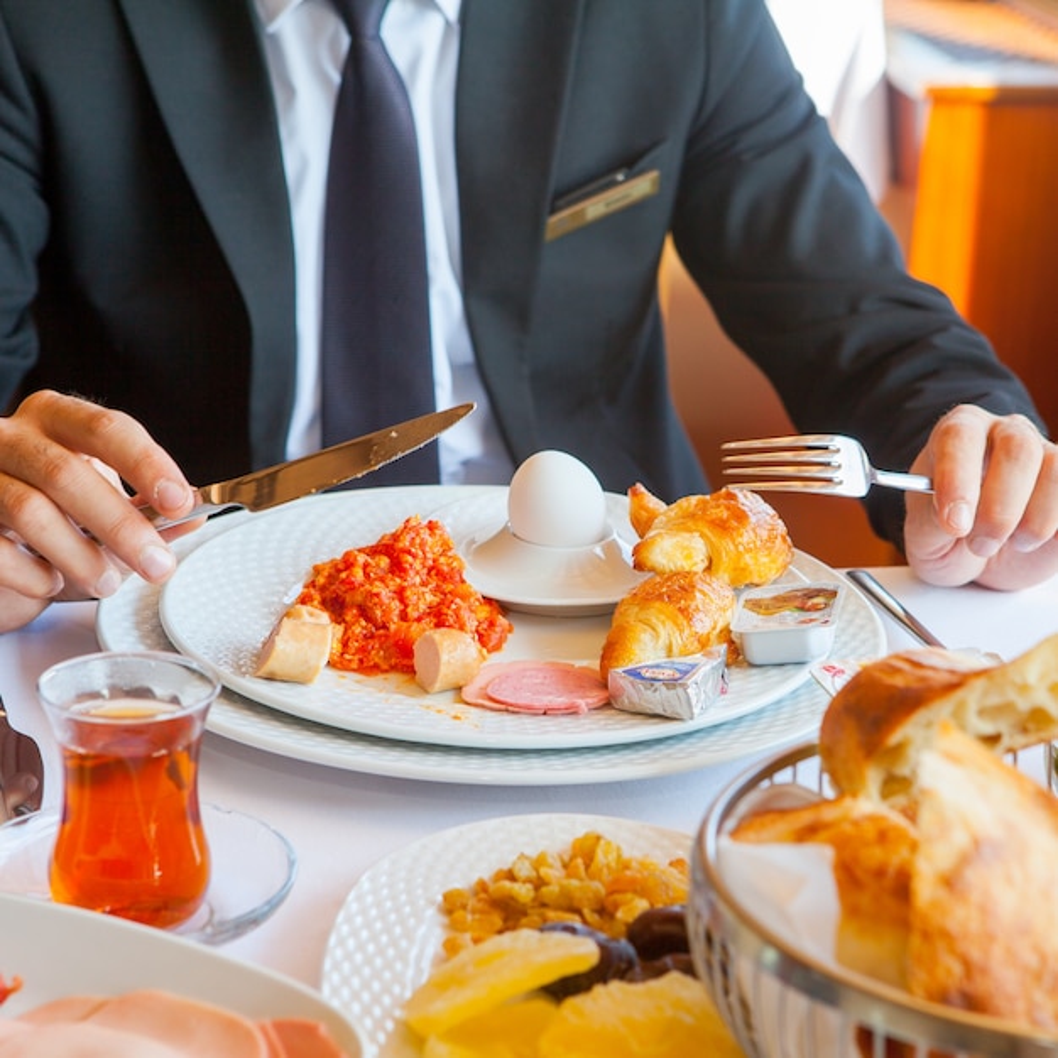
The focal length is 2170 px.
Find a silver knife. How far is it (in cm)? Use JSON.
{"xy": [316, 470], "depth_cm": 89.6}
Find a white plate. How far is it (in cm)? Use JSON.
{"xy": [475, 764], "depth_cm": 76.2}
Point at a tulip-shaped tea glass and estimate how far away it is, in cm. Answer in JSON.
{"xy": [129, 785], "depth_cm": 66.7}
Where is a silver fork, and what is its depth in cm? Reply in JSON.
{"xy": [812, 467], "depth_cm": 97.3}
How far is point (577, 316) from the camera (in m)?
1.325
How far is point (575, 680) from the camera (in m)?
0.833
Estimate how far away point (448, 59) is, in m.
1.246
